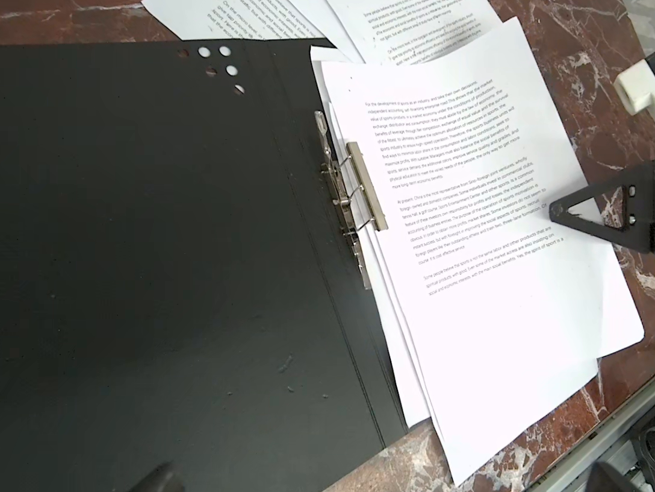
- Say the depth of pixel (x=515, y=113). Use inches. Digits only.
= 17
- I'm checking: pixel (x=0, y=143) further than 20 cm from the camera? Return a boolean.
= true
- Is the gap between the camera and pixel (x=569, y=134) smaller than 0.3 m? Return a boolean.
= false
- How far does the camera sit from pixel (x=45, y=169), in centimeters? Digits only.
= 26
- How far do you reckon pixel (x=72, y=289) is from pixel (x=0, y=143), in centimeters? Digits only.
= 9
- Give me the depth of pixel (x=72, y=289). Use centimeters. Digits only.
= 25
